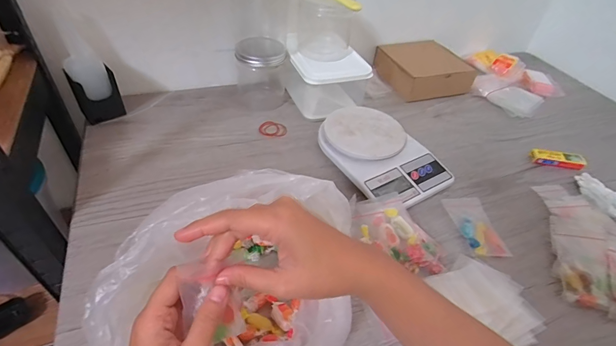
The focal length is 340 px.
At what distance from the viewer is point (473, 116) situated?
0.677 m

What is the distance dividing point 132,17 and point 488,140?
0.675m

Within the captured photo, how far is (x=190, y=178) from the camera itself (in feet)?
1.622

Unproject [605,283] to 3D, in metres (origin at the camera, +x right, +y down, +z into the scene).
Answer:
(0.351, 0.130, 0.404)

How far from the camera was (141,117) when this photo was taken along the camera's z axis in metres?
0.603

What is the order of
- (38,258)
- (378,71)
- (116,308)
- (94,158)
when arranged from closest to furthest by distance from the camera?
(116,308) → (38,258) → (94,158) → (378,71)

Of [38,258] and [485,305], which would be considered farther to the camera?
[38,258]

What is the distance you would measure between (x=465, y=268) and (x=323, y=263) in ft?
0.858

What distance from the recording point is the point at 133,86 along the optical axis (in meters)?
0.639

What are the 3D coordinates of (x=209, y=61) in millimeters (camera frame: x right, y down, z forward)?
(-192, -218, 670)

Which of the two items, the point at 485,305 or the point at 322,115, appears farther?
the point at 322,115

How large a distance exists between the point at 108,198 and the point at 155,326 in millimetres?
296

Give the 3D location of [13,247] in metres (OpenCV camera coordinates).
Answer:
(-0.348, 0.088, 0.403)

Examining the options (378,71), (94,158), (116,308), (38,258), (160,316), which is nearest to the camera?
(160,316)

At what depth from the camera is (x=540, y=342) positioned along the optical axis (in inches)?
14.21

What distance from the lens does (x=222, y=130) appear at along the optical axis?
1.921 feet

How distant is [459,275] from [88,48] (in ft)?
2.173

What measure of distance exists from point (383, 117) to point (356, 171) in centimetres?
14.3

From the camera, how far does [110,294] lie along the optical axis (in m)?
0.257

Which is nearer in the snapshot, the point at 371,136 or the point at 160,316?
the point at 160,316

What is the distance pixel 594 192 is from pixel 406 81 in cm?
36.5

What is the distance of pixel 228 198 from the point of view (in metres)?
0.312

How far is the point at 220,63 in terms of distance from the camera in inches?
26.60
